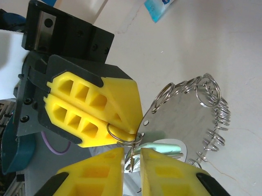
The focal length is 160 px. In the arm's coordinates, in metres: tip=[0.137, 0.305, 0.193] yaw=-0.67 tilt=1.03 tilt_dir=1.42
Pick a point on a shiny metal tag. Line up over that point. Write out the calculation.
Shiny metal tag: at (180, 110)
Spot straight below the gripper: (137, 155)
Error right in the image: about 0.017 m
Error up in the image: about 0.033 m
Image right, in the arm's axes = (cos(yaw), sin(yaw)) = (cos(-0.67), sin(-0.67)) = (0.784, -0.621)
Image up, in the arm's axes = (-sin(yaw), cos(yaw)) = (0.621, 0.784)
Move = error right * image right + error up * image up = 0.017 * (0.784, -0.621) + 0.033 * (0.621, 0.784) = (0.034, 0.015) m
New position = tip + move = (0.137, 0.305) + (0.034, 0.015) = (0.171, 0.320) m
Length of the move = sqrt(0.034^2 + 0.015^2) = 0.037 m
Lined up already (within 0.02 m)? 0.037 >= 0.02, so no
